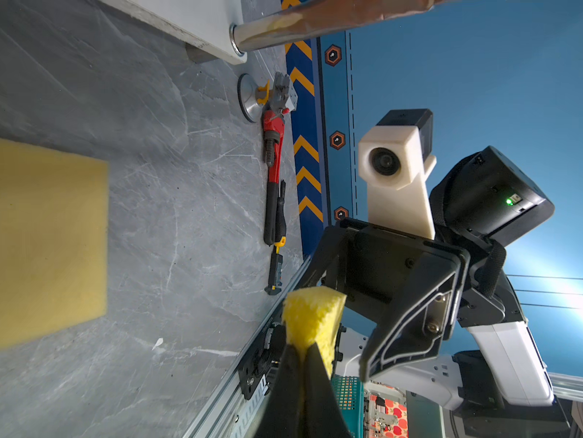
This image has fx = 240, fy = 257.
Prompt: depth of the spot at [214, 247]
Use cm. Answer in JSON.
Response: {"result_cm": 35.5}

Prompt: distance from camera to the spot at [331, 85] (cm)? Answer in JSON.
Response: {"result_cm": 63.9}

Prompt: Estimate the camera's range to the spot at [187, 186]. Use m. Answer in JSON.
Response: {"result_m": 0.305}

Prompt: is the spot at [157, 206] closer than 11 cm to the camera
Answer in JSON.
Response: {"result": false}

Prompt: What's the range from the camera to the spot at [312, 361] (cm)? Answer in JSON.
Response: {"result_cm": 8.0}

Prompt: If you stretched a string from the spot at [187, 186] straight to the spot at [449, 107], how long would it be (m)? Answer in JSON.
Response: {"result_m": 0.599}

